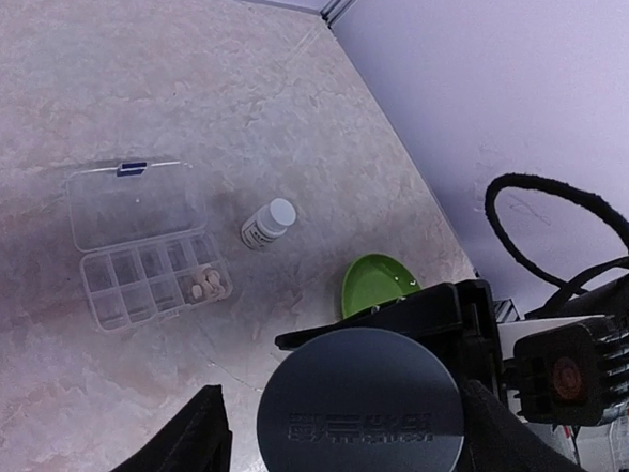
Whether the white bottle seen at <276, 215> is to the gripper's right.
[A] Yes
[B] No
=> [B] No
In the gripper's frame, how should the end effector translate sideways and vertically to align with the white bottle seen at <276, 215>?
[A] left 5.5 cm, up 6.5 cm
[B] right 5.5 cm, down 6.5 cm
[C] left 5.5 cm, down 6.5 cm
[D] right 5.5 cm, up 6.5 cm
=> [C] left 5.5 cm, down 6.5 cm
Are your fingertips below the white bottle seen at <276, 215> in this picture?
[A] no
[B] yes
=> [B] yes
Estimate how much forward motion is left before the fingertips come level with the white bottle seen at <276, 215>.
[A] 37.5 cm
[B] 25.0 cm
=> [B] 25.0 cm
